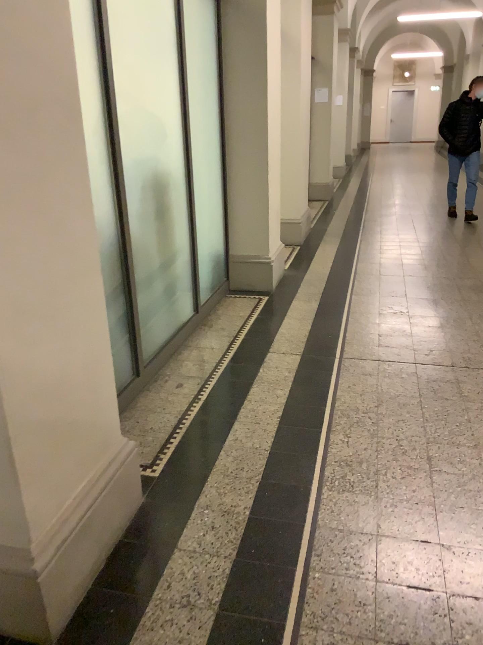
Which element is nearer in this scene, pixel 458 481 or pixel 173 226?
pixel 458 481

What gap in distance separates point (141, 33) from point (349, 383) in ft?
6.71

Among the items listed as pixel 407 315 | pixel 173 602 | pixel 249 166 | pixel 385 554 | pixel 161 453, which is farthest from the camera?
pixel 249 166

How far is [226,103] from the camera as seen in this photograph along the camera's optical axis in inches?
159

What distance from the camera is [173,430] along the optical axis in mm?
2434

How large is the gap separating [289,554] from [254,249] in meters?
2.93

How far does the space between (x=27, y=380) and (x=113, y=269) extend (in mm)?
1157

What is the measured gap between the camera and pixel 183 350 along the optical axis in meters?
3.30

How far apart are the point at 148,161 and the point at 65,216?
1414 mm

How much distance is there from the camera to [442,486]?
2018mm

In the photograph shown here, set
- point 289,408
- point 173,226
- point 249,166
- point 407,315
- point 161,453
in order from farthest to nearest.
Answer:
point 249,166, point 407,315, point 173,226, point 289,408, point 161,453

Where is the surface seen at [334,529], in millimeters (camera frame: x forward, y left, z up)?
(1828, -321, -728)

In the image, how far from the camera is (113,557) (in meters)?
1.75

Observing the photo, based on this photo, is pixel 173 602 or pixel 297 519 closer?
pixel 173 602

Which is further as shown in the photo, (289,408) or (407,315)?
(407,315)

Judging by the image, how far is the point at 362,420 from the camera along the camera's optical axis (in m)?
2.49

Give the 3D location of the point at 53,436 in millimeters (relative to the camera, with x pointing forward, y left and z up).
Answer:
(1460, 511, -328)

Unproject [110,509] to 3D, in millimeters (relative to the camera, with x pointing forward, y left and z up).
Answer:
(1748, 423, -630)

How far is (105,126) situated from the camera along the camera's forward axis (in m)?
2.21

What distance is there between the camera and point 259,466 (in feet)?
7.16

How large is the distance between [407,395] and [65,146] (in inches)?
79.0

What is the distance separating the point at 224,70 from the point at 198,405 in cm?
262

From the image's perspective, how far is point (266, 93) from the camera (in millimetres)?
3971
